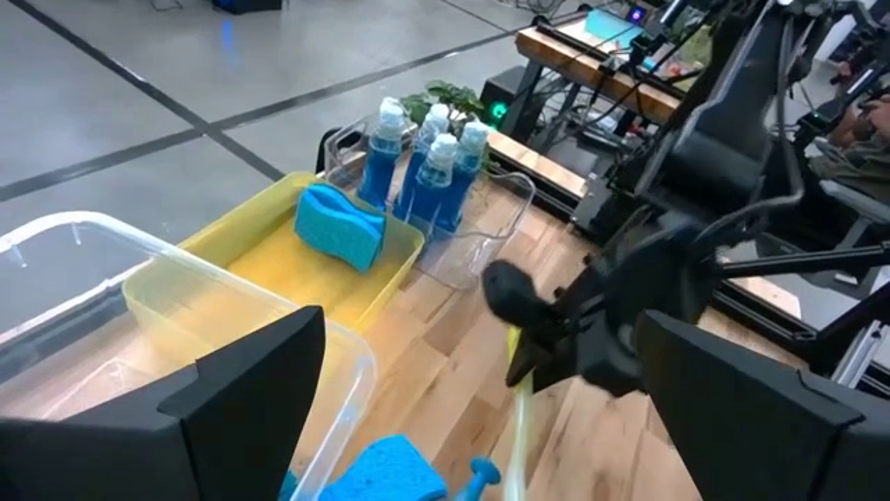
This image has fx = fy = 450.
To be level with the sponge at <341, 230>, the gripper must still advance 410 mm.
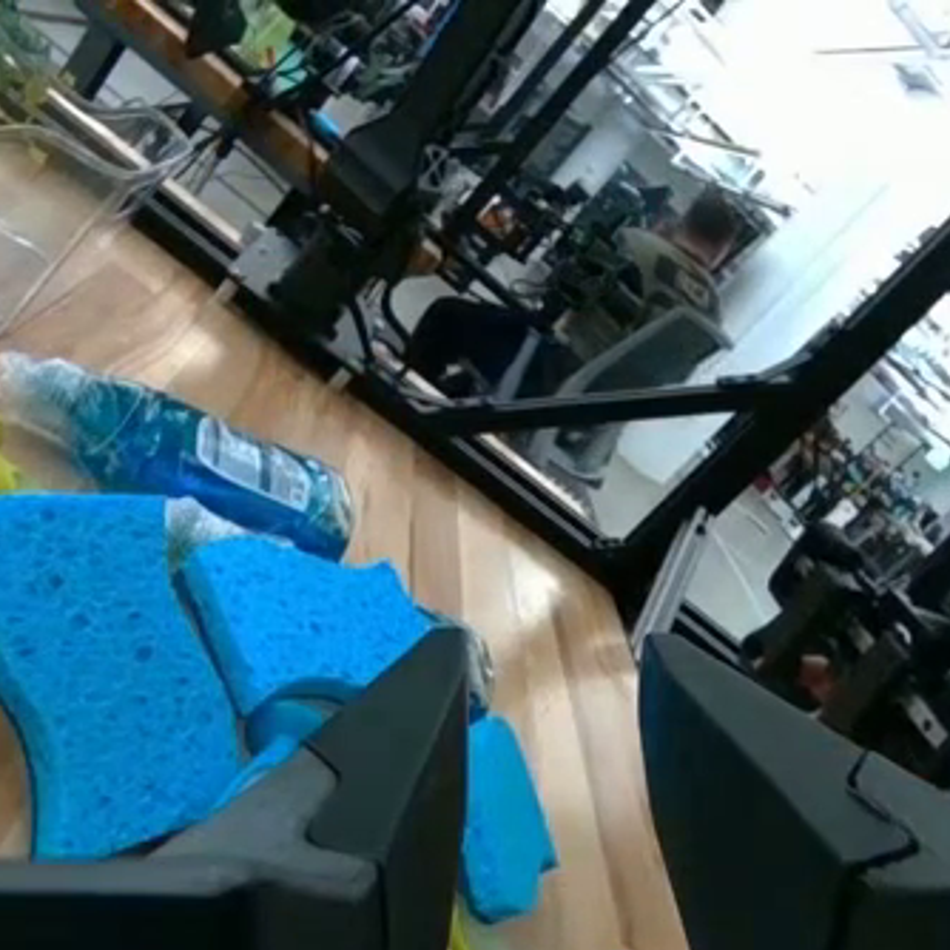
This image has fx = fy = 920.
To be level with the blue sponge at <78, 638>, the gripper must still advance 136 mm.
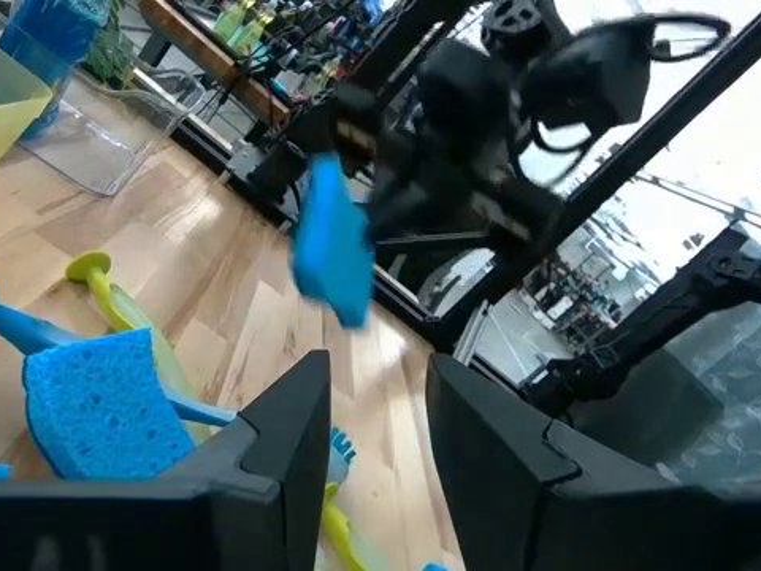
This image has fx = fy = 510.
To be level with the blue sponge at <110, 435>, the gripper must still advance 103 mm.
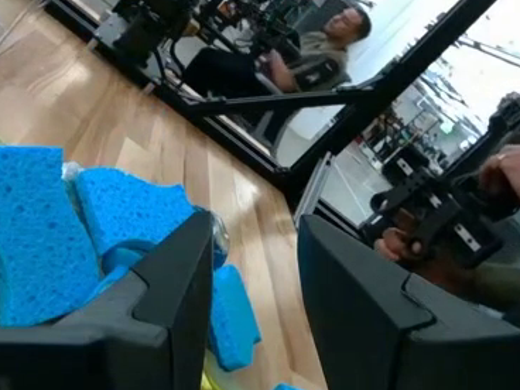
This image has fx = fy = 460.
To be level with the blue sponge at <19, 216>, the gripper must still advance 136 mm.
